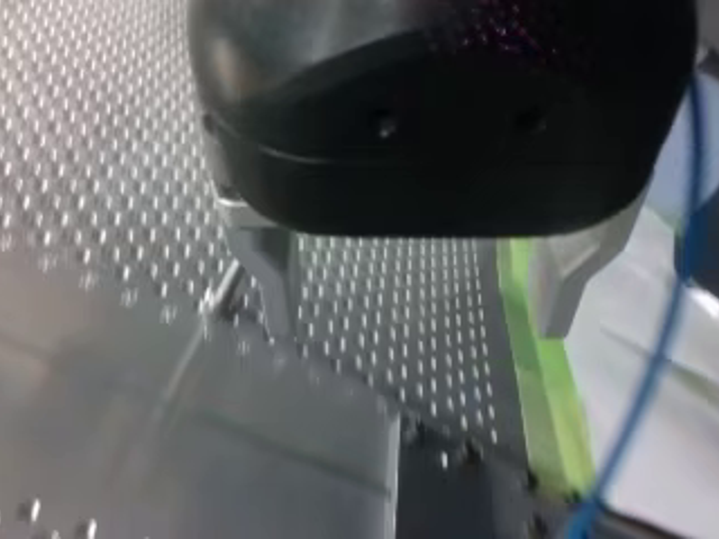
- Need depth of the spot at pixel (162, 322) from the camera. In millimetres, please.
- 329 millimetres
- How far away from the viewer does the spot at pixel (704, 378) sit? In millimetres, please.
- 606 millimetres
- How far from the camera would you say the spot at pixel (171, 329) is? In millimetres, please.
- 329 millimetres
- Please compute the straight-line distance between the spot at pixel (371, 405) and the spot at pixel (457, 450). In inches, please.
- 2 inches
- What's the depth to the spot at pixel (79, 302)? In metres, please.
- 0.31 metres
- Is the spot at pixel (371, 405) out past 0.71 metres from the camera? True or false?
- false
